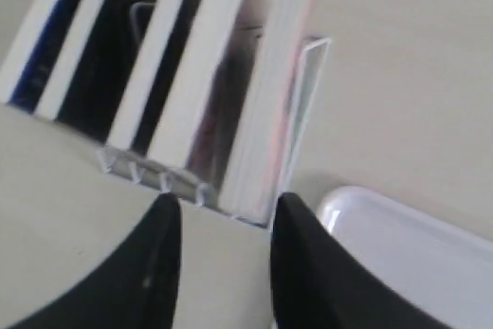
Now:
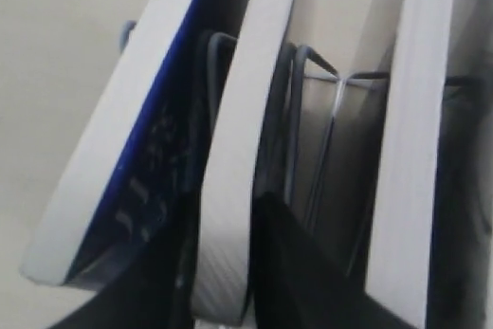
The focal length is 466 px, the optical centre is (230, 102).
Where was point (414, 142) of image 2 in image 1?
[155, 60]
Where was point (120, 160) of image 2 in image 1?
[32, 61]
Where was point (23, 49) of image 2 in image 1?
out of view
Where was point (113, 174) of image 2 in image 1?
[28, 67]
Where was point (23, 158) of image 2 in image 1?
[2, 61]
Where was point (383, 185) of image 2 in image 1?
[138, 77]
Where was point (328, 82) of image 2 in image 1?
hidden
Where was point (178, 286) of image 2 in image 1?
on the gripper
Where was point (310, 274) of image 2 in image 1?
on the gripper
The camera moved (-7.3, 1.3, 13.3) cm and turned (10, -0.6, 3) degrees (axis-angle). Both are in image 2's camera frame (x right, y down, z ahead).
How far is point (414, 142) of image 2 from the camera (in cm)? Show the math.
Same point in image 1: (155, 60)
Lens distortion: small
Without the rotation = (155, 60) rotated by (-10, 0.6, -3) degrees = (160, 145)
Parallax in x = 160 - 414 = -254 px
Pixels from centre = 160 - 230 = -70 px
Depth = (focal length × move right - pixels from centre × move ahead) / parallax = (466 × (-7.3) - (-70) × 13.3) / (-254) = (-3401.8 - (-931)) / (-254) = -2470.8 / (-254) = 9.7 cm
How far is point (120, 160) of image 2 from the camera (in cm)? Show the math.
Same point in image 1: (32, 61)
Lens distortion: small
Without the rotation = (32, 61) rotated by (-10, 0.6, -3) degrees = (38, 153)
Parallax in x = 38 - 120 = -82 px
Pixels from centre = 38 - 230 = -192 px
Depth = (focal length × move right - pixels from centre × move ahead) / parallax = (466 × (-7.3) - (-192) × 13.3) / (-82) = (-3401.8 - (-2553.6)) / (-82) = -848.2 / (-82) = 10.3 cm
